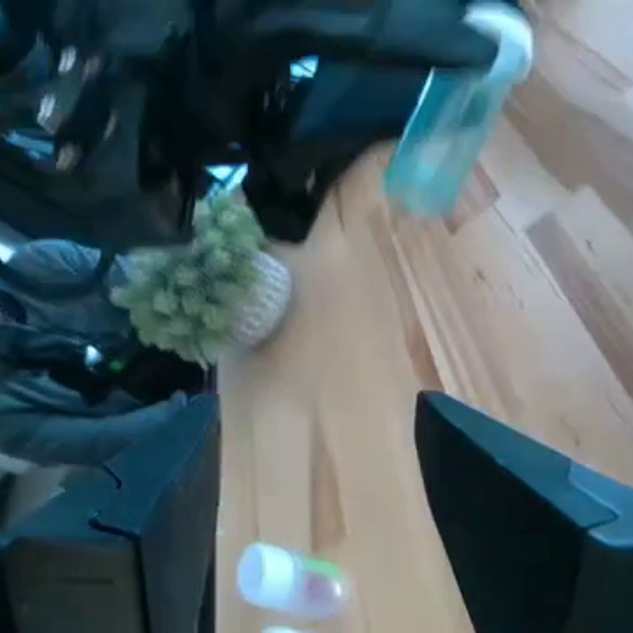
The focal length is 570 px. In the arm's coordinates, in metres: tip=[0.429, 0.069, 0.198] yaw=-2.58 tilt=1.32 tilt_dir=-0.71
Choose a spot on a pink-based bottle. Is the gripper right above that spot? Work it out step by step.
Pink-based bottle: at (291, 582)
Going straight down, the gripper lands: right of the image
Gap right in the image: about -0.175 m
Gap up in the image: about 0.063 m
Image right, in the arm's axes = (cos(yaw), sin(yaw)) = (cos(-2.58), sin(-2.58)) = (-0.846, -0.533)
Image up, in the arm's axes = (-sin(yaw), cos(yaw)) = (0.533, -0.846)
Move = gap right * image right + gap up * image up = -0.175 * (-0.846, -0.533) + 0.063 * (0.533, -0.846) = (0.182, 0.040) m
Target = tip + move = (0.429, 0.069) + (0.182, 0.040) = (0.611, 0.109) m
Length of the move = sqrt(0.182^2 + 0.040^2) = 0.186 m
Lined up (within 0.02 m)? 0.186 >= 0.02, so no
